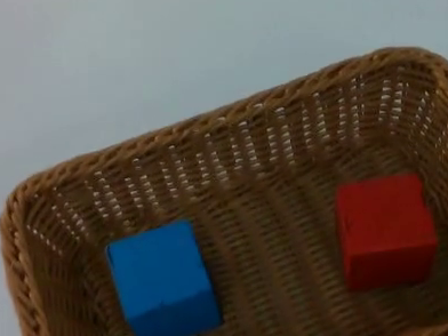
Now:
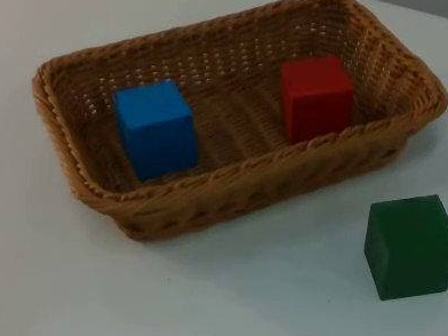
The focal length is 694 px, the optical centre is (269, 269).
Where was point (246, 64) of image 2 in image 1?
[290, 151]
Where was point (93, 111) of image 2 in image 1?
[86, 234]
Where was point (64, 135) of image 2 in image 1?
[38, 329]
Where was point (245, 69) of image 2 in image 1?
[288, 156]
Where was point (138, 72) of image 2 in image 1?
[145, 179]
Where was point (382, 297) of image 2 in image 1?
out of view
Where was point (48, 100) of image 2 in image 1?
[19, 259]
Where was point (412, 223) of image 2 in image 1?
out of view
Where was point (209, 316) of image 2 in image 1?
out of view
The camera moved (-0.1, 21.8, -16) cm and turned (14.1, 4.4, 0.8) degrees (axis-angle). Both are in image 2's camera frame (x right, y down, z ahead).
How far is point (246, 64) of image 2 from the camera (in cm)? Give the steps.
Same point in image 1: (290, 151)
Lens distortion: small
Without the rotation = (290, 151) rotated by (-14.1, -4.4, -0.8) degrees = (236, 323)
Parallax in y = 323 - 64 = 259 px
Pixels from centre = 323 - 269 = 54 px
Depth = (focal length * move down - pixels from centre * move ahead) / parallax = (694 * 21.8 - 54 * (-16)) / 259 = (15129.2 - (-864)) / 259 = 15993.2 / 259 = 61.7 cm
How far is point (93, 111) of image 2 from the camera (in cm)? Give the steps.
Same point in image 1: (86, 234)
Lens distortion: small
Without the rotation = (86, 234) rotated by (-14.1, -4.4, -0.8) degrees = (24, 411)
Parallax in y = 411 - 111 = 300 px
Pixels from centre = 411 - 269 = 142 px
Depth = (focal length * move down - pixels from centre * move ahead) / parallax = (694 * 21.8 - 142 * (-16)) / 300 = (15129.2 - (-2272)) / 300 = 17401.2 / 300 = 58.0 cm
